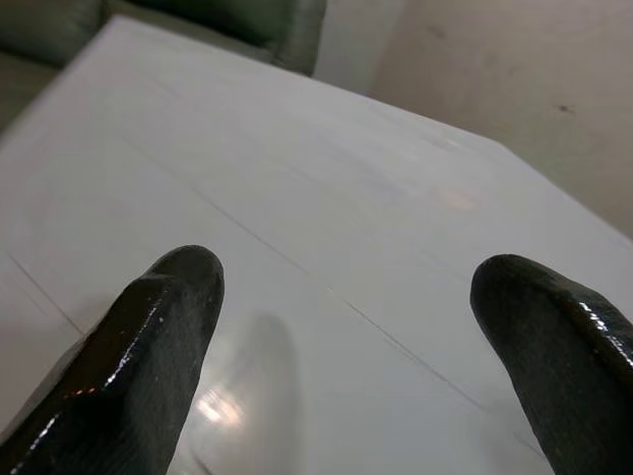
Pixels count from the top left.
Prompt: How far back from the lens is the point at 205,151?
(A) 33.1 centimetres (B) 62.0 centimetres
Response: (A)

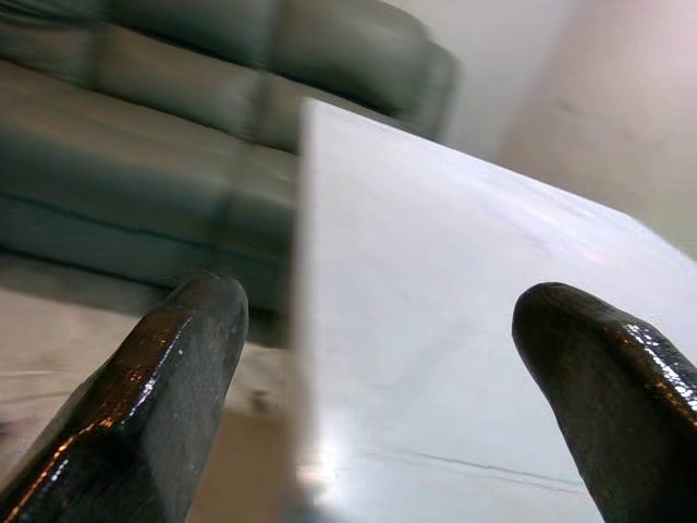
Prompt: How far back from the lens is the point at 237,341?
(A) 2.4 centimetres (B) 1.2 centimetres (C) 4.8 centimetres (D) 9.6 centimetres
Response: (D)

